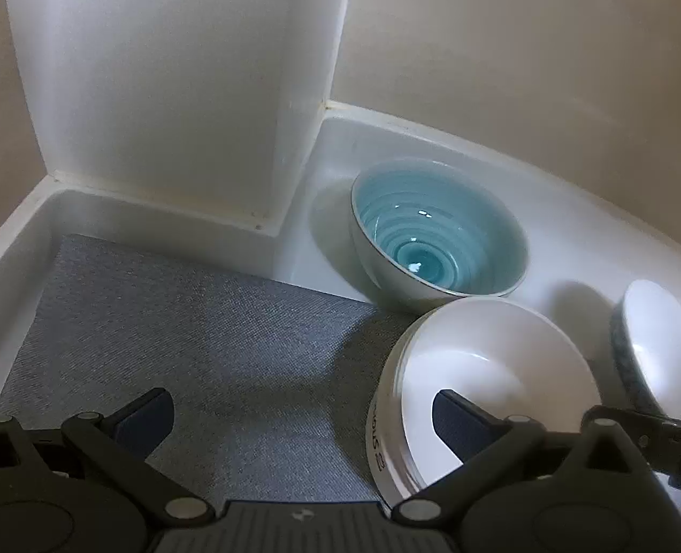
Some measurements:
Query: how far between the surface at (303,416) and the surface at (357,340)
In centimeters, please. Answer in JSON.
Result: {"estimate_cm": 5.1}
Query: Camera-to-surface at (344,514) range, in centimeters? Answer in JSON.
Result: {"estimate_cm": 5.8}
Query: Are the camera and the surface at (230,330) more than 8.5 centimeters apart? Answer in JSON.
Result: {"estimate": true}
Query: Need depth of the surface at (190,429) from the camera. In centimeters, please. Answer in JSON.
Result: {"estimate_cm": 16.6}
